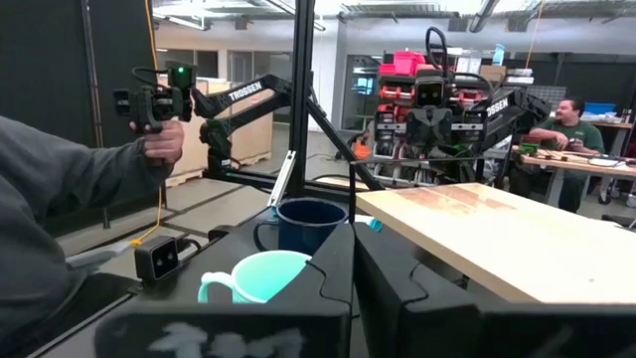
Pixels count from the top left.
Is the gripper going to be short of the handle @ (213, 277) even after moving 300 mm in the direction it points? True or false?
False.

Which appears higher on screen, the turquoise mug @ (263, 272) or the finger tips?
The finger tips.

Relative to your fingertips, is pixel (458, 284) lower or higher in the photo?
Lower.

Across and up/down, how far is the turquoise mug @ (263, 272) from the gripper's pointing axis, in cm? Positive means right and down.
(-6.5, 13.7)

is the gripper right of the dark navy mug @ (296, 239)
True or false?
True.

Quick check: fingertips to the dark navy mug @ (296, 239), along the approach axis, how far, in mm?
258

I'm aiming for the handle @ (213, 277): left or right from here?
left

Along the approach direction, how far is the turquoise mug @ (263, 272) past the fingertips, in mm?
165

